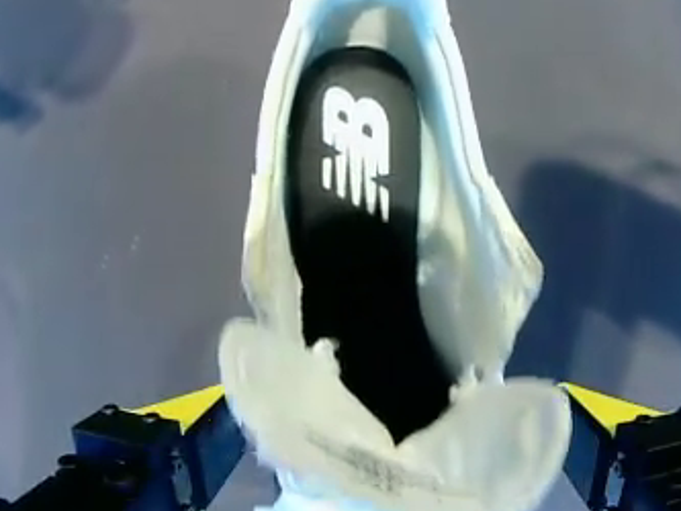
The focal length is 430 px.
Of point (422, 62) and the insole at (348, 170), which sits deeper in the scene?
The insole at (348, 170), by depth.
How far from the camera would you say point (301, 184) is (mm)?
Around 182 mm.
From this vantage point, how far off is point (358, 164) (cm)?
Roughly 18 cm from the viewpoint.
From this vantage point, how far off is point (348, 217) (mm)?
The depth is 182 mm.
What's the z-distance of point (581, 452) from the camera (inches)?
3 in.
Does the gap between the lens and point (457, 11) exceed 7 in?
Yes
